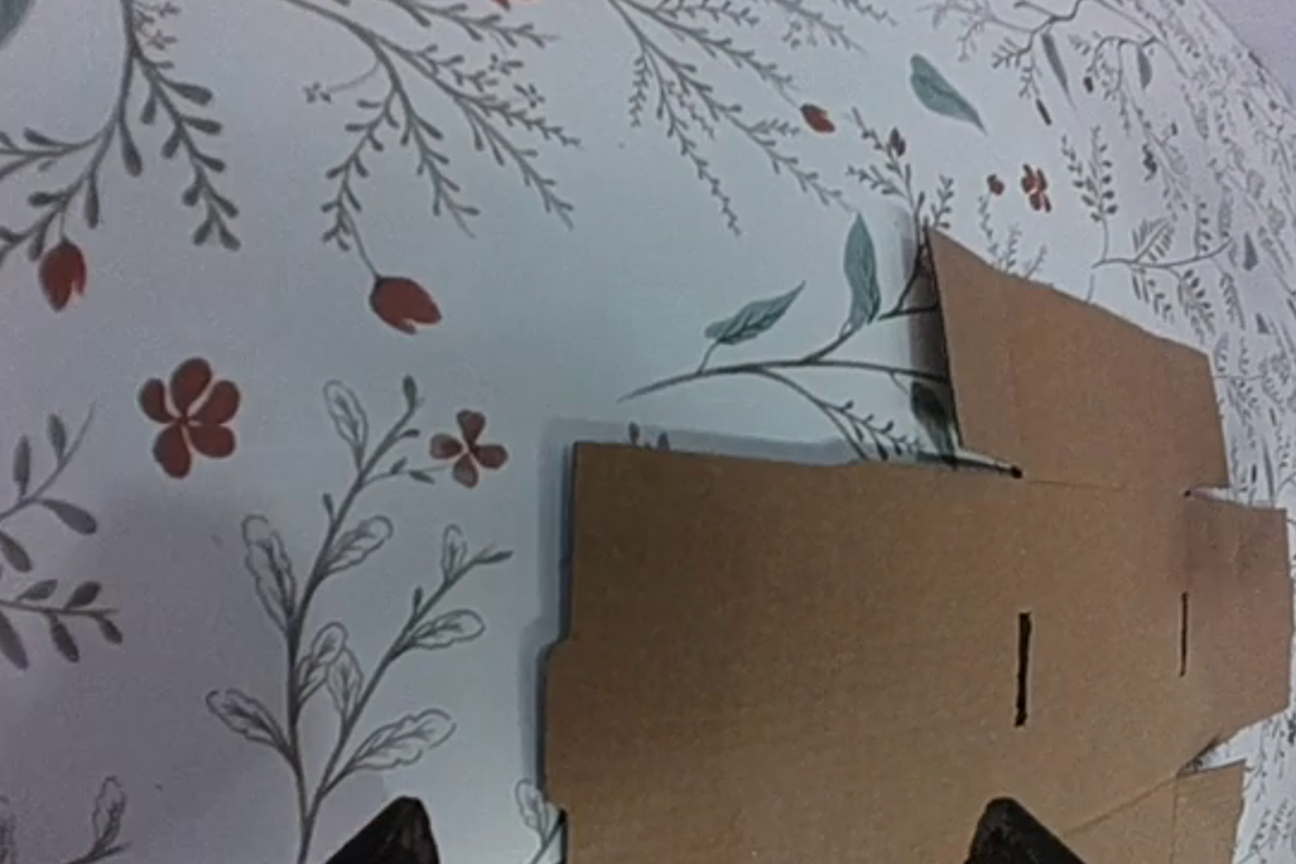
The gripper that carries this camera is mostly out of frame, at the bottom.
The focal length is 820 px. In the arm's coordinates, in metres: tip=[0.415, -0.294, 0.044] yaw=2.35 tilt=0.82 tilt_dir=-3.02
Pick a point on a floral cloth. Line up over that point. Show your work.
Floral cloth: at (365, 190)
Where the gripper would land: (565, 780)
Offset right in the picture ≈ -0.040 m
Offset up in the picture ≈ 0.097 m
Picture right, in the arm's axes = (cos(yaw), sin(yaw)) = (cos(2.35), sin(2.35)) = (-0.703, 0.711)
Picture up, in the arm's axes = (-sin(yaw), cos(yaw)) = (-0.711, -0.703)
Move = offset right × picture right + offset up × picture up = -0.040 × (-0.703, 0.711) + 0.097 × (-0.711, -0.703) = (-0.041, -0.097) m
New position = tip + move = (0.415, -0.294) + (-0.041, -0.097) = (0.374, -0.391) m
Length of the move = √((-0.041)² + (-0.097)²) = 0.105 m
Lined up already (within 0.02 m)? 0.105 ≥ 0.02, so no
